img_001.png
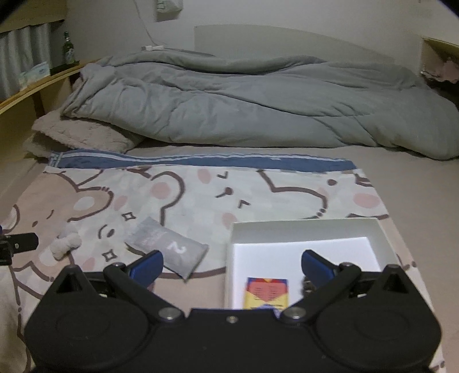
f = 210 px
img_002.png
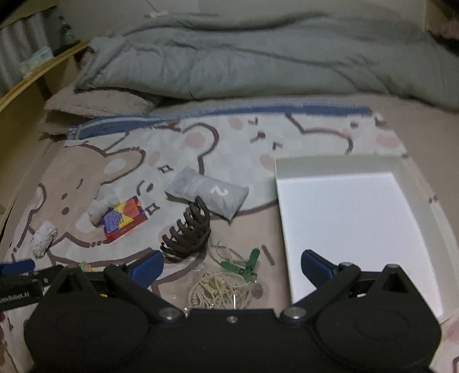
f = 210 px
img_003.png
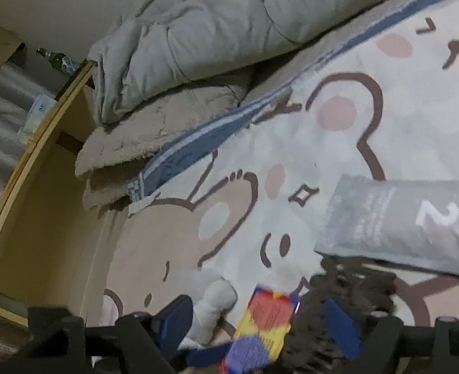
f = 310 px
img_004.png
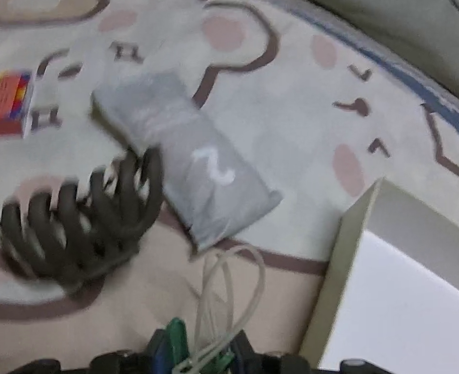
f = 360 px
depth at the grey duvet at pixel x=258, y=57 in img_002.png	57.1 cm
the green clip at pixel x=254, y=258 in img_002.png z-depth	27.6 cm
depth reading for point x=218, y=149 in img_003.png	48.8 cm
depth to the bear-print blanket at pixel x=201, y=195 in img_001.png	44.2 cm
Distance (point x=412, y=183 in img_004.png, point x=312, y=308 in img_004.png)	17.3 cm
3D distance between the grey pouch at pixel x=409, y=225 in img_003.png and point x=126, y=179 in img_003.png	63.2 cm
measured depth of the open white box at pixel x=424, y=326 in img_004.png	22.6 cm
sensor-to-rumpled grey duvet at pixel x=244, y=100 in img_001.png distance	63.3 cm
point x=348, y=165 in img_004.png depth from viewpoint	29.4 cm
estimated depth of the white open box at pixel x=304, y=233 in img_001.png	34.9 cm
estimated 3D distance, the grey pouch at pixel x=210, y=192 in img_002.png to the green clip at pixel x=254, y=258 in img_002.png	13.8 cm
